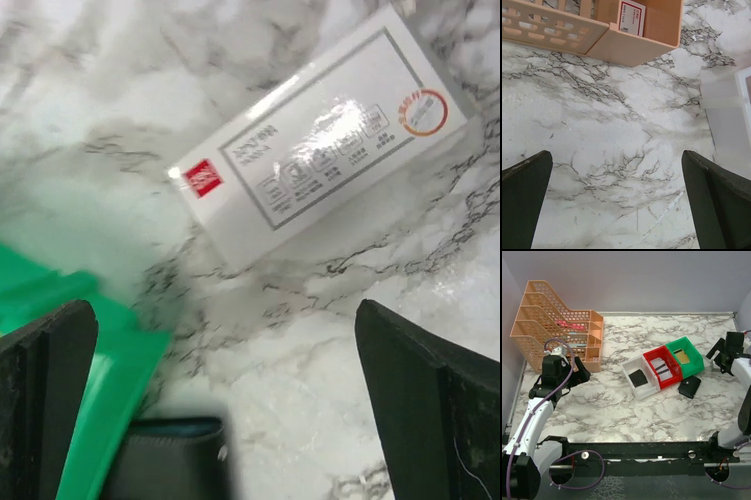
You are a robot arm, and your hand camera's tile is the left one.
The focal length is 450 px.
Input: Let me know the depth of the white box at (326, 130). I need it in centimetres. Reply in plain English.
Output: The depth of the white box at (326, 130) is 18.2 cm.
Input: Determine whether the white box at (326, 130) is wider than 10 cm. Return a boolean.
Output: false
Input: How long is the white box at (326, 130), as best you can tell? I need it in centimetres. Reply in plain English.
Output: Based on the photo, the length of the white box at (326, 130) is estimated at 11.4 cm.
